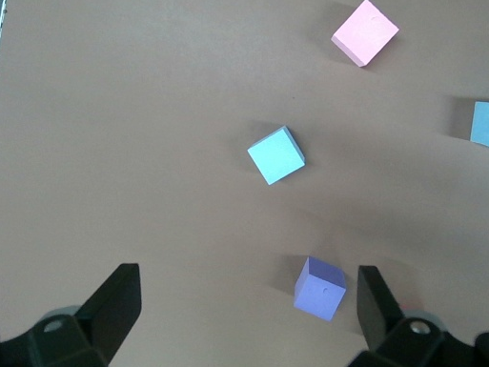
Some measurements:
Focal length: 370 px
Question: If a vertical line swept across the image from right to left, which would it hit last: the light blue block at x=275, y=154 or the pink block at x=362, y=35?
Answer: The light blue block.

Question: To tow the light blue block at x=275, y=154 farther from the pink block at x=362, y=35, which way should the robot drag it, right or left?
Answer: Left.

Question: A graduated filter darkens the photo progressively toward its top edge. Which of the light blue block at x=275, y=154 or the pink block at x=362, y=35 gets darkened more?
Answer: The pink block.

